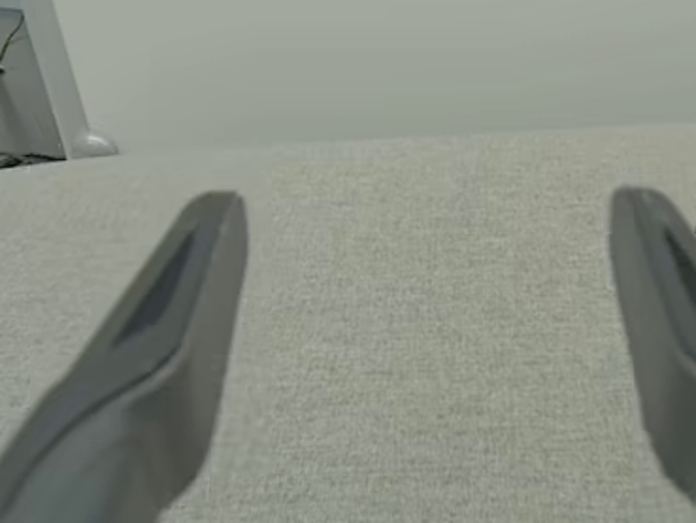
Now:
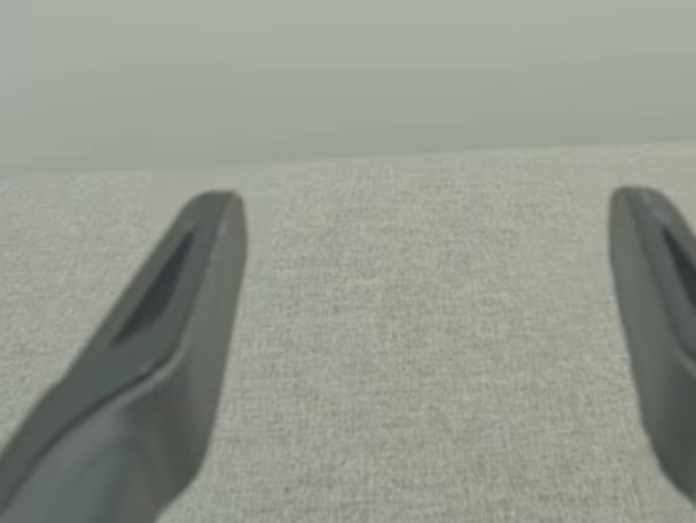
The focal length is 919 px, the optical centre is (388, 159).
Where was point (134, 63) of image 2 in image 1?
[256, 49]
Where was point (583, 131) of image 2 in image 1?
[691, 112]
